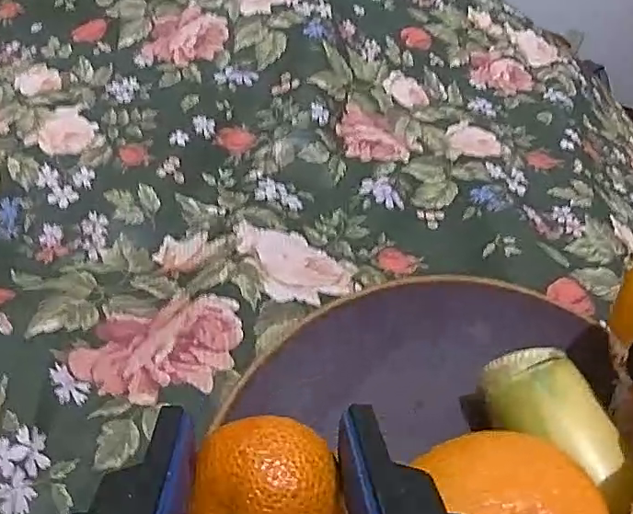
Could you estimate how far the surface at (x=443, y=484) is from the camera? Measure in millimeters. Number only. 118
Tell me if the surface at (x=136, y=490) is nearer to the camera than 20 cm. yes
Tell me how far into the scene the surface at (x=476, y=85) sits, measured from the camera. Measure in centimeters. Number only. 42.3
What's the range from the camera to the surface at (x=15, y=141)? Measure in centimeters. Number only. 28.7
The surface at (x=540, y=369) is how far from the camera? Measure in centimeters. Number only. 16.7
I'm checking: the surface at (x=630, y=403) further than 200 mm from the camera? no
